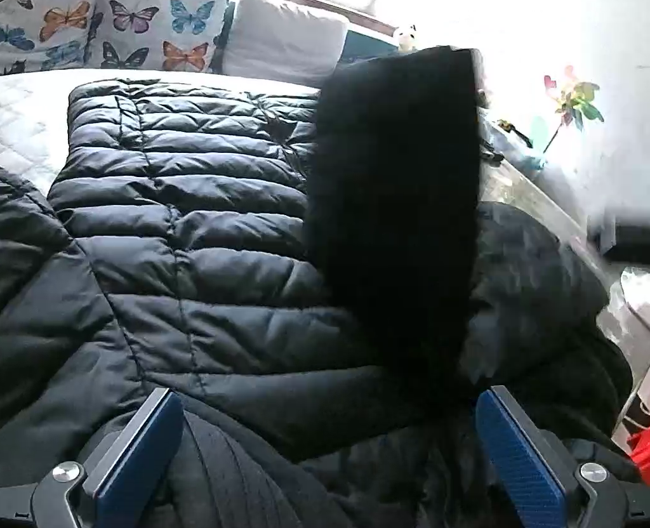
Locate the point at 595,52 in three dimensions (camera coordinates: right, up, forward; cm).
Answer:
(121.9, 96.6, 126.0)

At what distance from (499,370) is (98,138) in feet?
1.242

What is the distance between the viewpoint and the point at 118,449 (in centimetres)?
7.8

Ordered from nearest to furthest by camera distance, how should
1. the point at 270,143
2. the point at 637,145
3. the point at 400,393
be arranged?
1. the point at 400,393
2. the point at 270,143
3. the point at 637,145

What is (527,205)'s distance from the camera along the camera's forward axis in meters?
0.615

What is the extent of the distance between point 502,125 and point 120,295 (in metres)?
1.912

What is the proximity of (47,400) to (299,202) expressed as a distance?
0.246 meters

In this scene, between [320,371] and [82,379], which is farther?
[320,371]

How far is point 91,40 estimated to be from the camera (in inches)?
56.31

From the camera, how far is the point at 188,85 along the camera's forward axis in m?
0.465

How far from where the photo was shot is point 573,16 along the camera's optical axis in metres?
1.314

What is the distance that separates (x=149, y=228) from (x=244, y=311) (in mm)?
87

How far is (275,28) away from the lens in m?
1.838

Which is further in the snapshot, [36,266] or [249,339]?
[249,339]

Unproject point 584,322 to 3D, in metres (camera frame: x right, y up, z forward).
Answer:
(0.215, -0.048, 0.271)

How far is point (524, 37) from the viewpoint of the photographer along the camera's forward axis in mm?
1615

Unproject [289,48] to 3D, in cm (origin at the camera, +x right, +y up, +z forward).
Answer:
(-19.8, 119.2, 192.7)

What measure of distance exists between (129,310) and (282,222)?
140 millimetres

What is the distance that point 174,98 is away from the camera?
42.5 centimetres

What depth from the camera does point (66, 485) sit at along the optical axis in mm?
60

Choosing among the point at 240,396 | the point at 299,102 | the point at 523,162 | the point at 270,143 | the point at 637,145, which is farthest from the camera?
the point at 523,162

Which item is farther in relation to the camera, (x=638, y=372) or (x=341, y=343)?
(x=638, y=372)

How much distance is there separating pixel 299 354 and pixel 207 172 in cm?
18.9
